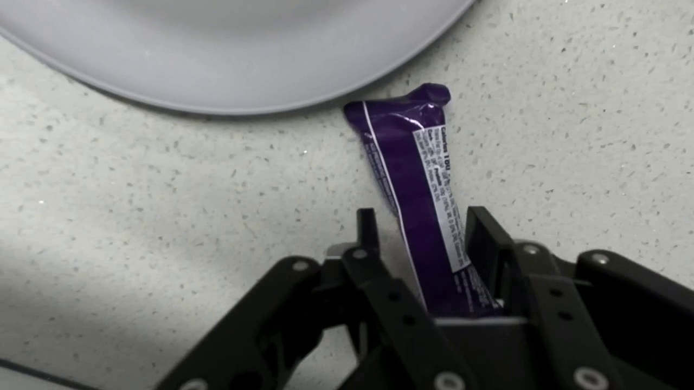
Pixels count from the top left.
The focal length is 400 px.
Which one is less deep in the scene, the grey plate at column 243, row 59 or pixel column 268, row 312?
pixel column 268, row 312
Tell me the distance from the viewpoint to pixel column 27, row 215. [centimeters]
about 19.8 cm
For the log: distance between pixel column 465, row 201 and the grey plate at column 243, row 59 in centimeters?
about 13.4 cm
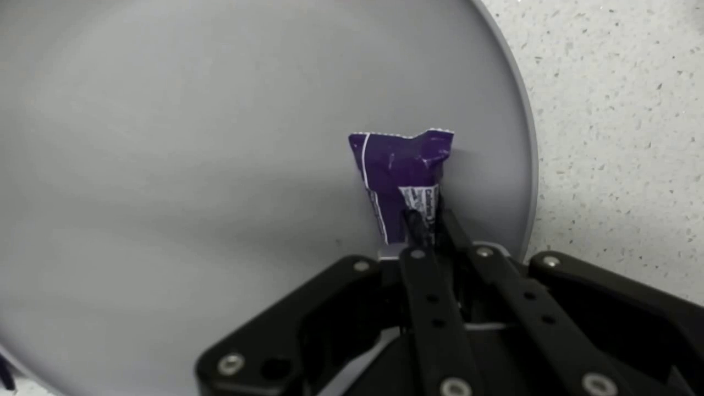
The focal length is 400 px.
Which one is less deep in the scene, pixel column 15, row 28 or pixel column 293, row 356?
pixel column 293, row 356
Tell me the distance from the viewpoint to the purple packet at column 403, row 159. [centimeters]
about 16.0 cm
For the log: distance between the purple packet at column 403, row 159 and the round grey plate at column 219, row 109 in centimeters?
about 8.4 cm
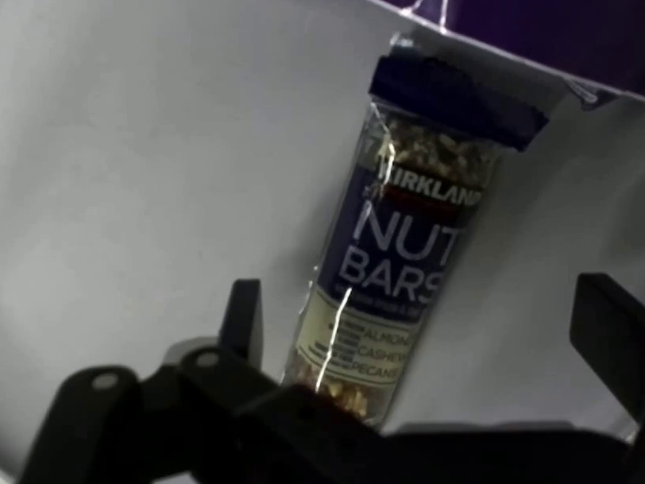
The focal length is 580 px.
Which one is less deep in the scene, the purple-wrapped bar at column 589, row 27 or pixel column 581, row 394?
the purple-wrapped bar at column 589, row 27
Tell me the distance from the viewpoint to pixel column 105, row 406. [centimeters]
about 9.8 cm
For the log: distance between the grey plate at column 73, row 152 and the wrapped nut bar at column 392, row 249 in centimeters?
about 9.7 cm
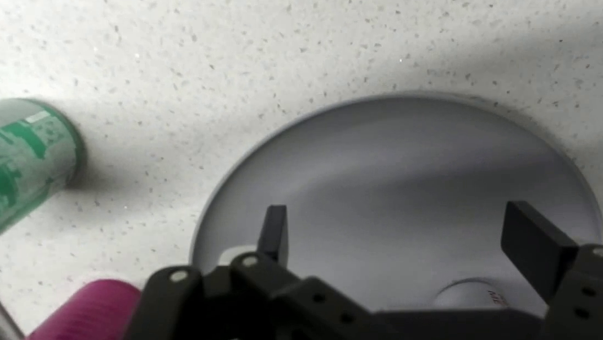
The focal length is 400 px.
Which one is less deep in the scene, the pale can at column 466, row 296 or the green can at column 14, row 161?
the green can
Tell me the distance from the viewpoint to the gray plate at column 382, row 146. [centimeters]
about 23.2 cm
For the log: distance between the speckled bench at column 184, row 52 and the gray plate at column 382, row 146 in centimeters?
about 12.2 cm
